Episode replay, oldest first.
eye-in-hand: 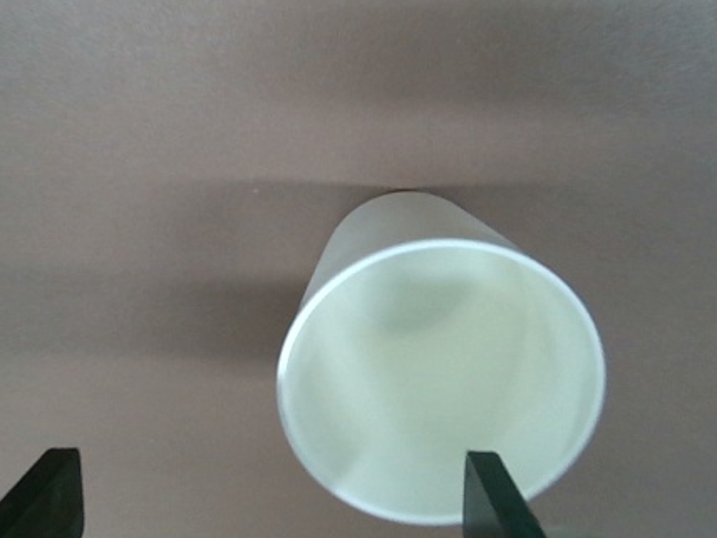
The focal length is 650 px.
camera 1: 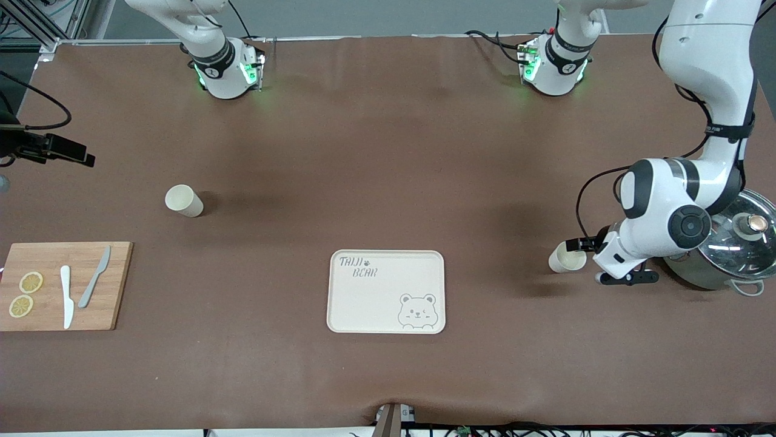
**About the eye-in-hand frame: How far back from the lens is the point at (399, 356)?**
0.230 m.

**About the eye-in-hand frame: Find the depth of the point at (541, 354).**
0.182 m.

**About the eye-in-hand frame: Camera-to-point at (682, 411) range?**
0.255 m.

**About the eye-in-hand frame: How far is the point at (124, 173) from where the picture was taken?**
0.213 m.

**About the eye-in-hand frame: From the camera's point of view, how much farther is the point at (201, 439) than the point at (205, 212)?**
0.034 m.

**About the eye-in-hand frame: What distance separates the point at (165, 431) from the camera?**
0.250 m.

